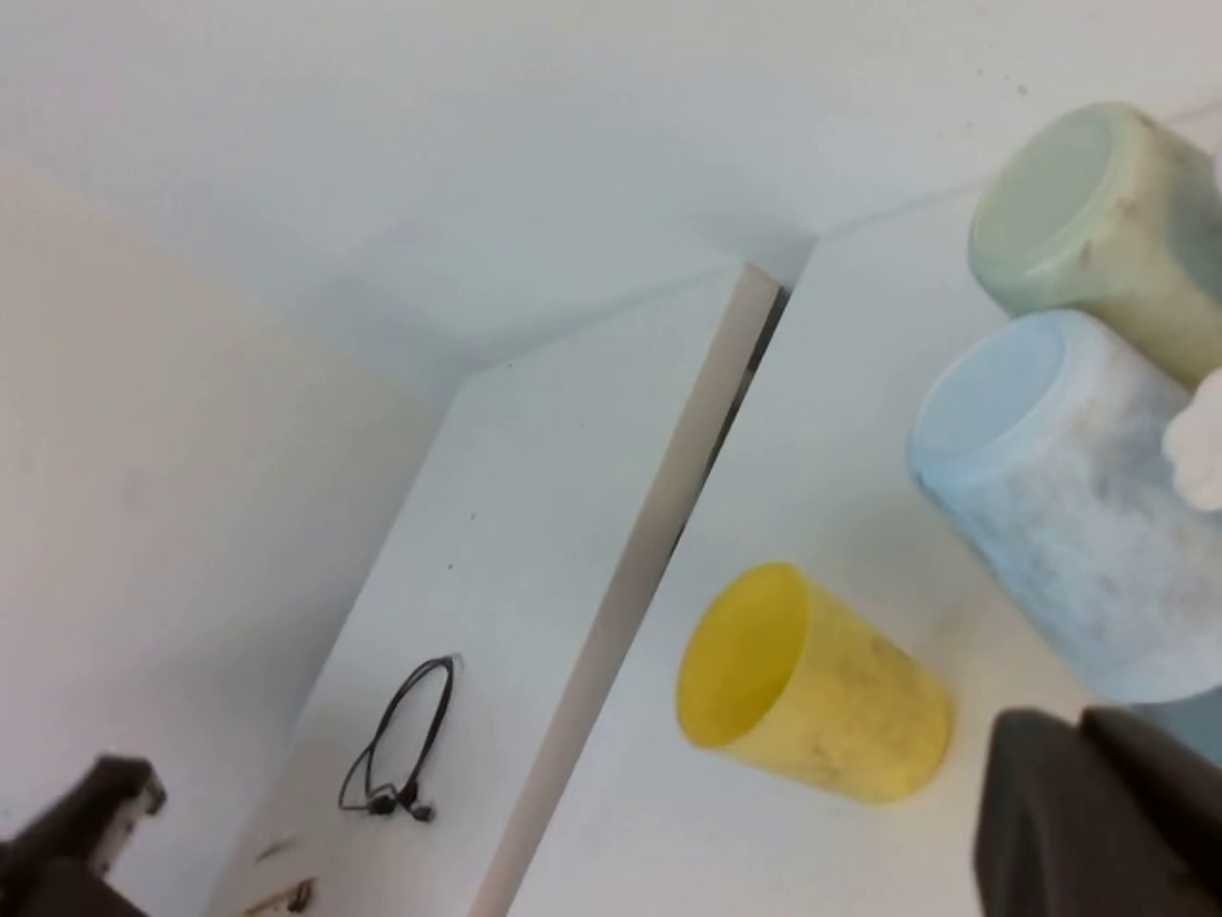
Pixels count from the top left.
**Tell me how wide the yellow cup is.**
around 6.7 cm

**Give an estimate of the overall length of the yellow cup.**
around 10.6 cm

